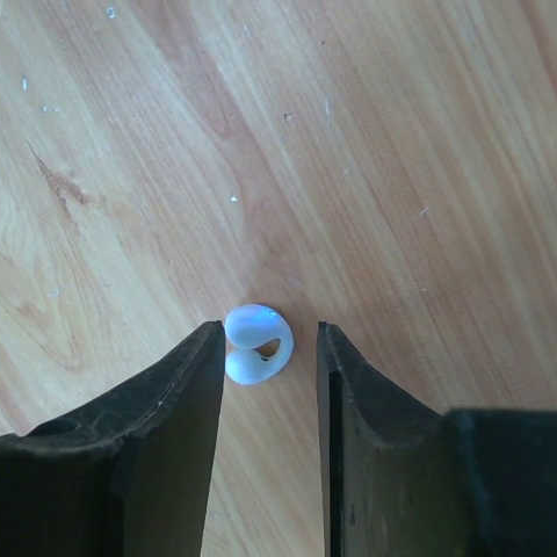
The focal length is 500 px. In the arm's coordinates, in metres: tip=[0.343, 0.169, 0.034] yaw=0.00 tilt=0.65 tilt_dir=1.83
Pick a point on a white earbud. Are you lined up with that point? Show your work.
White earbud: pixel (257, 325)
Going straight down, the gripper lands at: (276, 317)
Offset right in the image ≈ -0.006 m
Offset up in the image ≈ -0.002 m
Image right, in the arm's axes = (cos(yaw), sin(yaw)) = (cos(0.00), sin(0.00)) = (1.000, 0.000)
Image up, in the arm's axes = (-sin(yaw), cos(yaw)) = (0.000, 1.000)
Move = offset right × image right + offset up × image up = -0.006 × (1.000, 0.000) + (-0.002) × (0.000, 1.000) = (-0.006, -0.002) m
Goal = tip + move = (0.343, 0.169) + (-0.006, -0.002) = (0.337, 0.167) m
Distance to move = √((-0.006)² + (-0.002)²) = 0.006 m
Lined up (within 0.02 m)? 0.006 < 0.02, so yes
